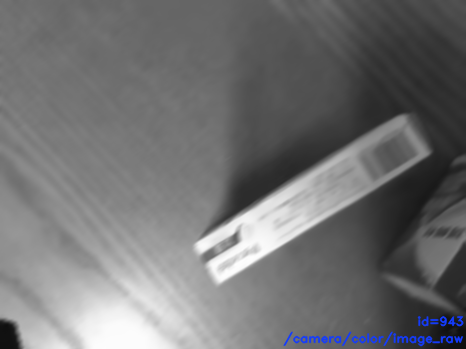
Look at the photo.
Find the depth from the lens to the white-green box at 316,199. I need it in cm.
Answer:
About 20.2 cm
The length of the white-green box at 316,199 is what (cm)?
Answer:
About 12.2 cm
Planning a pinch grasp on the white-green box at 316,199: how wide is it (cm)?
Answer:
About 2.4 cm
